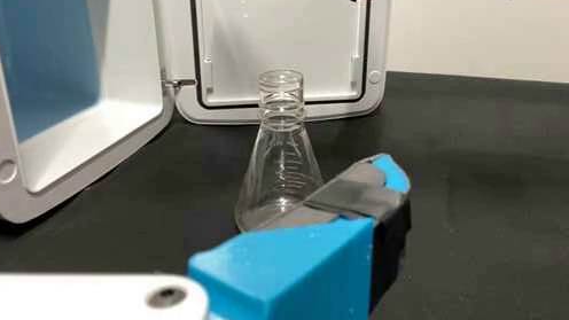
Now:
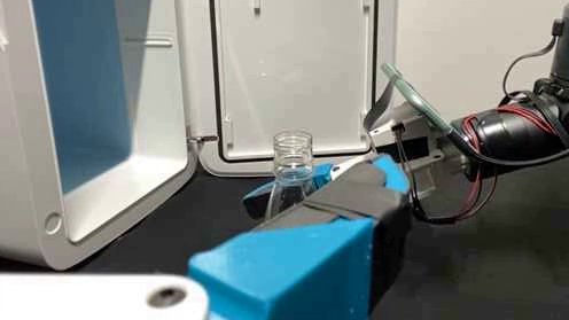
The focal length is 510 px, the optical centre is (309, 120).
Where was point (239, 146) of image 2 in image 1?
[220, 90]
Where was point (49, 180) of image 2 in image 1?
[1, 124]
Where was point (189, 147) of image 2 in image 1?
[165, 91]
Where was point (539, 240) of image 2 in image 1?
[543, 192]
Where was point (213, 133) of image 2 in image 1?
[191, 76]
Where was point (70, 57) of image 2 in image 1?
out of view
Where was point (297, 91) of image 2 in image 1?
[284, 31]
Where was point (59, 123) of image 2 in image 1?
[16, 62]
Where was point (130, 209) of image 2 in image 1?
[98, 157]
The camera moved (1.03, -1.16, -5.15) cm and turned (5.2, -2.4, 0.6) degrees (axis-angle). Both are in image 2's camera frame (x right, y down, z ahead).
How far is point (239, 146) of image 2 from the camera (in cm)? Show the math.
Same point in image 1: (220, 90)
Lens distortion: small
With the camera's turn undone = (220, 90) rotated by (-5.2, 2.4, -0.6) degrees = (242, 137)
Parallax in y = 137 − 146 = -9 px, too small to triangulate
Depth by eye ≈ 66.6 cm
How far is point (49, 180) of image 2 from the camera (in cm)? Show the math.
Same point in image 1: (1, 124)
Lens distortion: too large to triangulate
Depth by eye ≈ 43.9 cm
